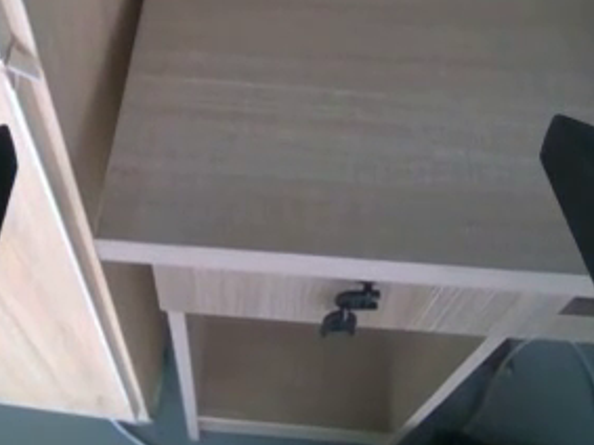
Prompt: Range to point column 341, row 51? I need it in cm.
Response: It's 49.7 cm away.

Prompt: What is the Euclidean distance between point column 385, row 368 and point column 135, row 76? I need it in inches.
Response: Best guess: 25.7 in.

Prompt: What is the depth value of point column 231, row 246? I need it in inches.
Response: 16.1 in, roughly.

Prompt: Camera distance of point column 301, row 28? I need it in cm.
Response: Close to 50.4 cm.

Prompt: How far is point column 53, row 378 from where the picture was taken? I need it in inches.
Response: Estimated at 33.1 in.

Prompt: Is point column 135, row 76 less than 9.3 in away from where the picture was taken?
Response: no

